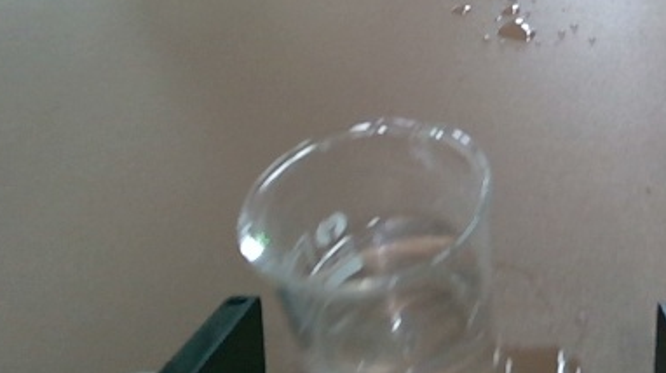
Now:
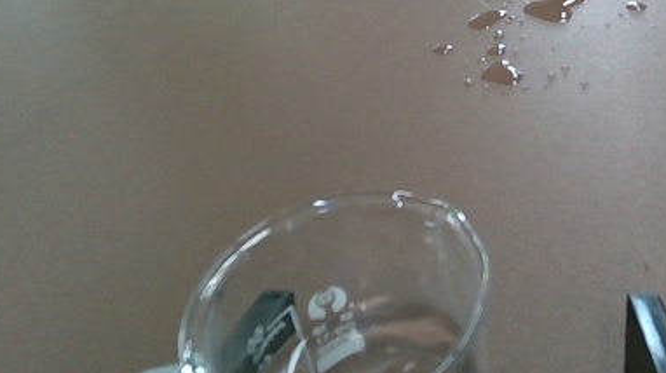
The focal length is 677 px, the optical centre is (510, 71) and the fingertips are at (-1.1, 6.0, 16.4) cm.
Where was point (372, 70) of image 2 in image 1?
[396, 28]
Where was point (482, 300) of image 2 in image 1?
[481, 206]
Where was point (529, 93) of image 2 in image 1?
[541, 47]
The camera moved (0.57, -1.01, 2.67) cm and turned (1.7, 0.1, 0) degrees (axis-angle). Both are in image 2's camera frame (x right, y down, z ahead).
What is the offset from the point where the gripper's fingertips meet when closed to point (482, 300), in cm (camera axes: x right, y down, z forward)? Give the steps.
In image 1: (481, 206)
Lens distortion: small
Without the rotation = (481, 206) rotated by (-1.7, -0.1, 0) degrees = (480, 227)
Shift in y = 227 − 300 = -73 px
Pixels from centre = 227 − 71 = 156 px
Depth = (focal length × move down − pixels from centre × move ahead) / shift = (677 × (-1.01) − 156 × 2.67) / (-73) = (-683.77 − 416.52) / (-73) = -1100.29 / (-73) = 15.1 cm
Right of the camera = (x − centre x) × depth / focal length = (482 − 510) × 15.1 / 677 = -0.6 cm
Down from the camera = (y − centre y) × depth / focal length = (300 − 71) × 15.1 / 677 = 5.1 cm
Offset = (right, down, depth) − fingertips = (-0.6, 5.1, 15.1) − (-1.1, 6.0, 16.4) = (0.5, -0.9, -1.3) cm
Between the fingers? yes
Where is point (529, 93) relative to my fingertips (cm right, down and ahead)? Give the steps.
In image 1: (541, 47)
Lens distortion: small
Without the rotation = (541, 47) rotated by (-1.7, -0.1, 0) degrees = (540, 67)
Shift in y = 67 − 93 = -26 px
Pixels from centre = 67 − 71 = -4 px
Depth = (focal length × move down − pixels from centre × move ahead) / shift = (677 × (-1.01) − (-4) × 2.67) / (-26) = (-683.77 − (-10.68)) / (-26) = -673.09 / (-26) = 25.9 cm
Right of the camera = (x − centre x) × depth / focal length = (529 − 510) × 25.9 / 677 = 0.7 cm
Down from the camera = (y − centre y) × depth / focal length = (93 − 71) × 25.9 / 677 = 0.8 cm
Offset = (right, down, depth) − fingertips = (0.7, 0.8, 25.9) − (-1.1, 6.0, 16.4) = (1.8, -5.2, 9.5) cm
Between the fingers? no
